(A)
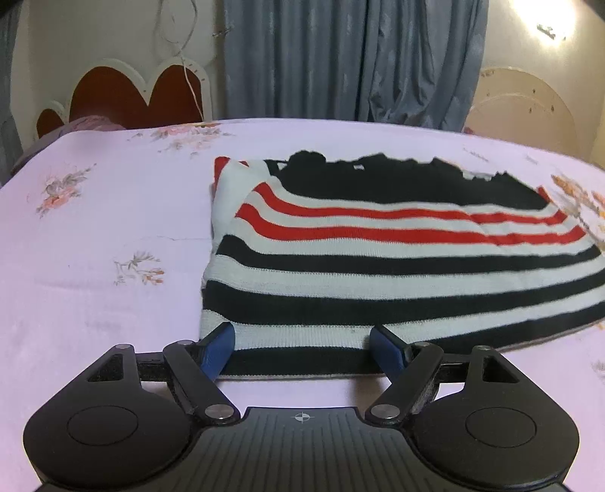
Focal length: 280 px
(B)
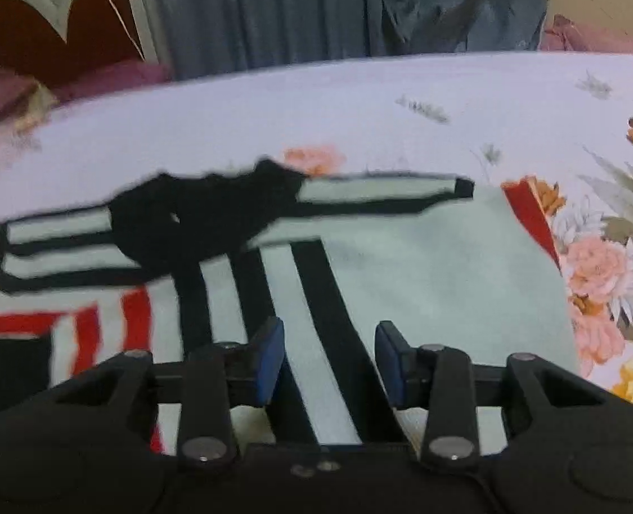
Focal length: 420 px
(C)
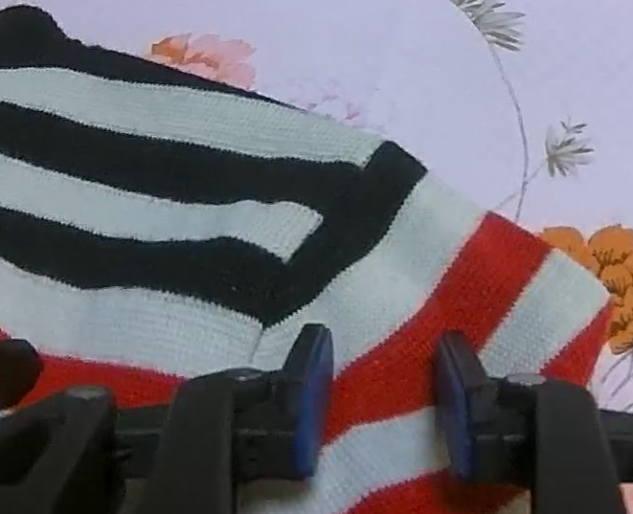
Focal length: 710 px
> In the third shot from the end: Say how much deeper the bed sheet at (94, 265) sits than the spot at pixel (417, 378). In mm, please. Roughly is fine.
That's about 107 millimetres.
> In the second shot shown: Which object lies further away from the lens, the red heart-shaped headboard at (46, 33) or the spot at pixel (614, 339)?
The farther one is the red heart-shaped headboard at (46, 33).
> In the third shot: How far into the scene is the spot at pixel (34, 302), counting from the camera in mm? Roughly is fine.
Around 163 millimetres.
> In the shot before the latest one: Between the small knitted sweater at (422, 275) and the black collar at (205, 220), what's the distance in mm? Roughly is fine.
~149 millimetres
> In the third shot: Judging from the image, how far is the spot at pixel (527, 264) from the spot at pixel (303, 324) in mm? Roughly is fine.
Just about 55 millimetres.
